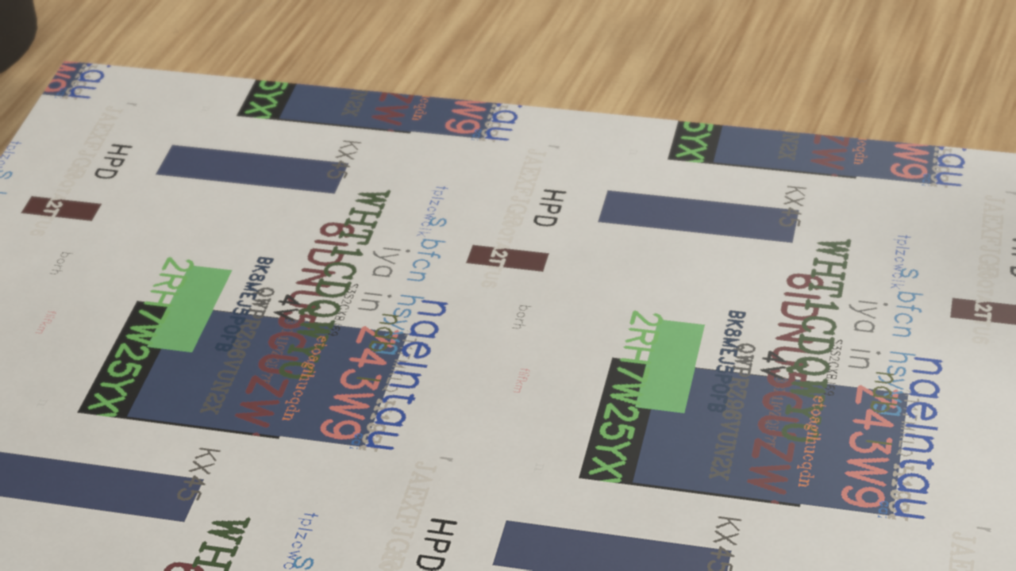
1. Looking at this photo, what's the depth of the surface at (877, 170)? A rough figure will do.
Its depth is about 45 cm.
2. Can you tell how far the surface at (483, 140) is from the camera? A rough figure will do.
About 46 cm from the camera.
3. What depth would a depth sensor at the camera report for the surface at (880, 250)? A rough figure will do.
Approximately 43 cm.
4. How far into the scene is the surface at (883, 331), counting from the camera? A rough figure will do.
The camera is 41 cm from the surface at (883, 331).
